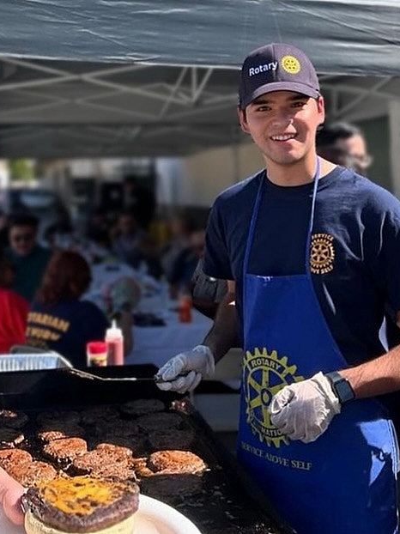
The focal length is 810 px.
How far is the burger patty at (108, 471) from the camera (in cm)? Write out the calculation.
Edge pixels: (86, 472), (136, 478)
Actual size ≈ 13.9 cm
Size in pixels = √((136 − 86)² + (478 − 472)²) = 50 px
Depth = focal length × actual size / size in pixels = 810 × 13.9 / 50 = 225.2 cm
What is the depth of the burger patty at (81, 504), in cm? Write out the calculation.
Edge pixels: (23, 502), (139, 502)
Actual size ≈ 22.0 cm
Size in pixels = 139 − 23 = 116 px
Depth = focal length × actual size / size in pixels = 810 × 22.0 / 116 = 153.6 cm
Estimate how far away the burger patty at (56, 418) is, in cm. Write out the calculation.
Edge pixels: (37, 422), (80, 416)
Actual size ≈ 14.2 cm
Size in pixels = √((80 − 37)² + (422 − 416)²) = 43 px
Depth = focal length × actual size / size in pixels = 810 × 14.2 / 43 = 267.5 cm
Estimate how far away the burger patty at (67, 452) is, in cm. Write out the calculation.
Edge pixels: (43, 454), (87, 446)
Actual size ≈ 13.1 cm
Size in pixels = √((87 − 43)² + (454 − 446)²) = 45 px
Depth = focal length × actual size / size in pixels = 810 × 13.1 / 45 = 235.8 cm
